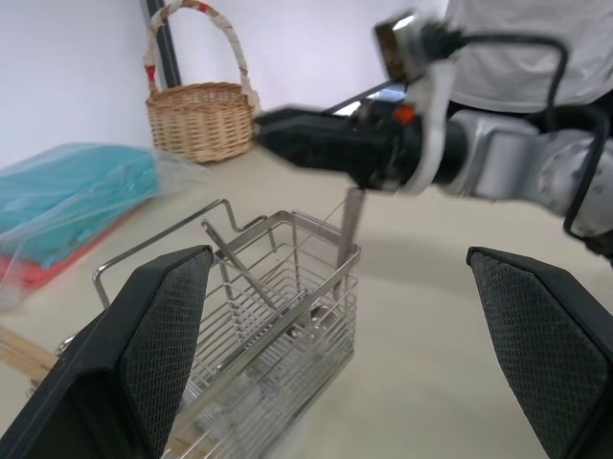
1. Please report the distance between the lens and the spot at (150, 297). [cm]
About 6.8 cm.
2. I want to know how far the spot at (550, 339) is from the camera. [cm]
About 6.9 cm.
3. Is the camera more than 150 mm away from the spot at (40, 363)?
Yes.
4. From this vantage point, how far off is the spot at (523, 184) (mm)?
About 260 mm.
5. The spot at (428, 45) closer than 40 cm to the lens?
Yes.
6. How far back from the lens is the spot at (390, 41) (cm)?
About 23.4 cm.
